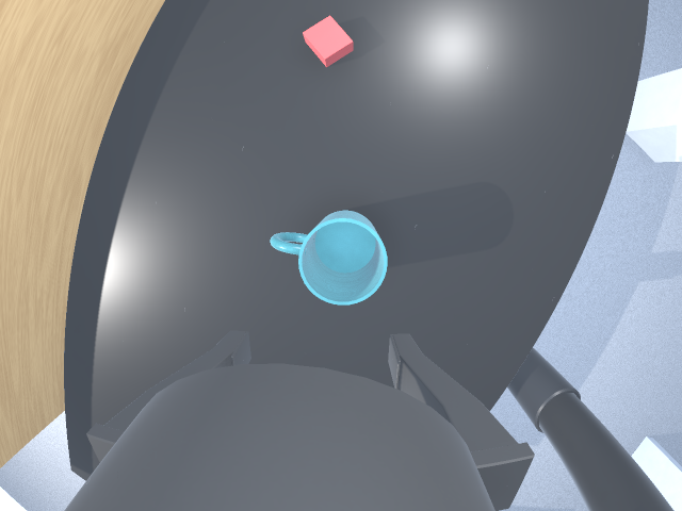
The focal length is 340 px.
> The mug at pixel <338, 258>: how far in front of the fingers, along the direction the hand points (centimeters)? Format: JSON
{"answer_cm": 25.4}
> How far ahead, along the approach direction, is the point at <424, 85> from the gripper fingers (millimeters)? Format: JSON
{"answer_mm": 259}
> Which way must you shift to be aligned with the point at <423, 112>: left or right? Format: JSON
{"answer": "right"}
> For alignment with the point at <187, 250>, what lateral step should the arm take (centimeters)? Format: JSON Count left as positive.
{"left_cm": 19.0}
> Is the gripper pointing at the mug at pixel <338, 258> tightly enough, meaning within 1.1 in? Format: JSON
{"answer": true}
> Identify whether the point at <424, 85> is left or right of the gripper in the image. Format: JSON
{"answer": "right"}
